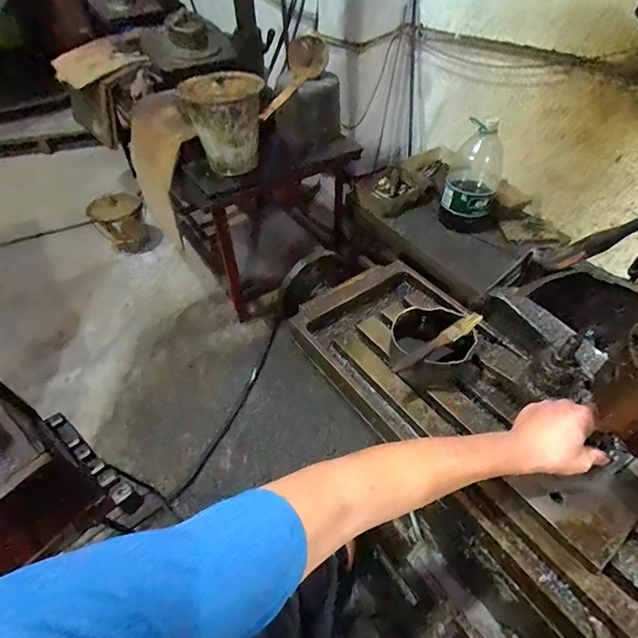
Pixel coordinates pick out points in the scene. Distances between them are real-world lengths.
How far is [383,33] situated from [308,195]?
2.479ft

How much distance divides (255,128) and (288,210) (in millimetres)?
575

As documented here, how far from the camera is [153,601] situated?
20.8 cm

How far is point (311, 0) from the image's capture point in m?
2.020

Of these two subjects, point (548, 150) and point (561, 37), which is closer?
point (561, 37)

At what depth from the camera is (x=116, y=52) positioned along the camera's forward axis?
200.1 cm

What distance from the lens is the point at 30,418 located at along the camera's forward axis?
0.663 m

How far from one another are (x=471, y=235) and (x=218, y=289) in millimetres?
1135

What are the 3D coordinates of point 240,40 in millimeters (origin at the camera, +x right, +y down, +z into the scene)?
(-300, -1066, 1556)

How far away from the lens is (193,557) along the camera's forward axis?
23.7 centimetres

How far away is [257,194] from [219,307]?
555mm

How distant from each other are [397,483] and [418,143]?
1.985 meters

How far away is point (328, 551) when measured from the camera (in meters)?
0.320

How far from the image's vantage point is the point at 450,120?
75.26 inches

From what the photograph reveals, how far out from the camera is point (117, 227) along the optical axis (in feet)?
6.545

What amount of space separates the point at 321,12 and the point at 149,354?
1.931 metres

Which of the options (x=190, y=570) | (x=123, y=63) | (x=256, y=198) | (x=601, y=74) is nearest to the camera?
(x=190, y=570)

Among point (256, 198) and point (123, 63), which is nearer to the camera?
point (256, 198)

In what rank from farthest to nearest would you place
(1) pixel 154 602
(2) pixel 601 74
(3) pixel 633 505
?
(2) pixel 601 74 > (3) pixel 633 505 > (1) pixel 154 602

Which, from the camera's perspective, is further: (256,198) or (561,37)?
(256,198)

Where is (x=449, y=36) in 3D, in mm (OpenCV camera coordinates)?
(549, -1190, 1713)

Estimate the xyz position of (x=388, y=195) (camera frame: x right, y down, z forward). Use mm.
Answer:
(279, -495, 1635)

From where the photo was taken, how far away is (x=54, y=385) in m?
1.602
